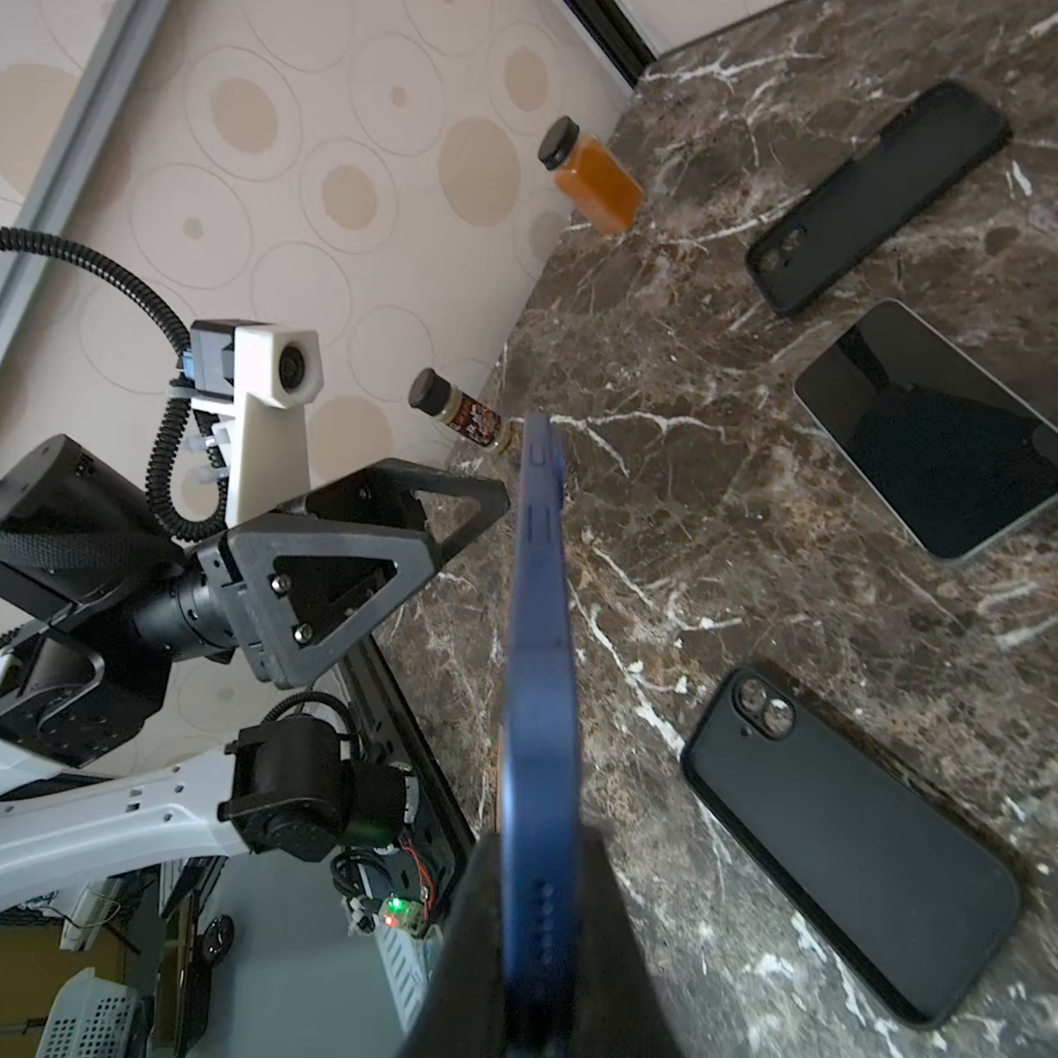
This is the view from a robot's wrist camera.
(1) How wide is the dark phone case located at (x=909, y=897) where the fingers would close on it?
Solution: 73 mm
